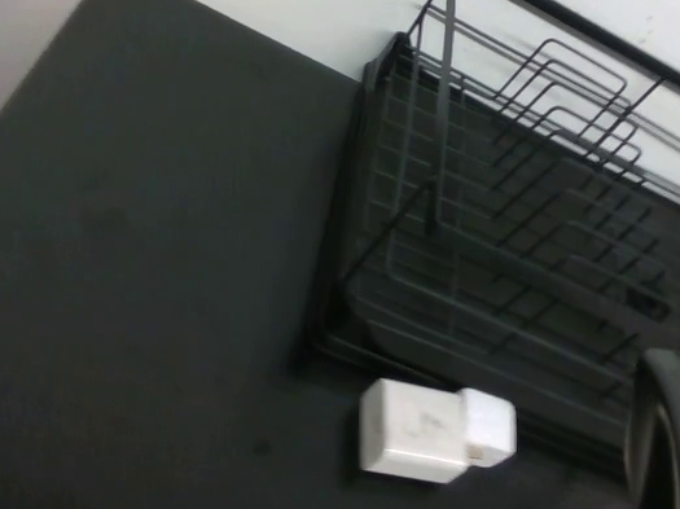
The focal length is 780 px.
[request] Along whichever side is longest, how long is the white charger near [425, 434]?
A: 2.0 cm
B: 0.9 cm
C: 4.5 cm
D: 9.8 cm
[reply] D
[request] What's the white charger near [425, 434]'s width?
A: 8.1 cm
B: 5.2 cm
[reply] B
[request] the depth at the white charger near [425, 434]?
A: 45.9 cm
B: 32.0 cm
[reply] A
